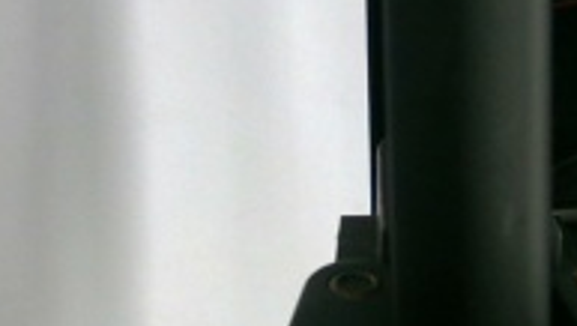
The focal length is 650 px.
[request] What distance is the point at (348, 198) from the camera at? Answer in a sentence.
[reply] Measured from the camera, the point at (348, 198) is 32.6 cm away.
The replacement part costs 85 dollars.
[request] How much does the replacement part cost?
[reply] 85 dollars
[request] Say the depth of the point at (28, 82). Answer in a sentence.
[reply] In this image, the depth of the point at (28, 82) is roughly 18.5 cm.
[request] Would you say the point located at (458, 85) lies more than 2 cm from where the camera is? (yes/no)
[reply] Yes.
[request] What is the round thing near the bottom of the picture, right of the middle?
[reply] It looks like a screw or bolt.
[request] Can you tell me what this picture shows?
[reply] It shows a dark vertical bar and a dark bracket-like part with a round fastener, next to a plain pale surface with soft shadows.
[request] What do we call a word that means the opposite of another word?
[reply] A word that means the opposite of another is called an antonym.
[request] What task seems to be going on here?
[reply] No clear task can be seen.
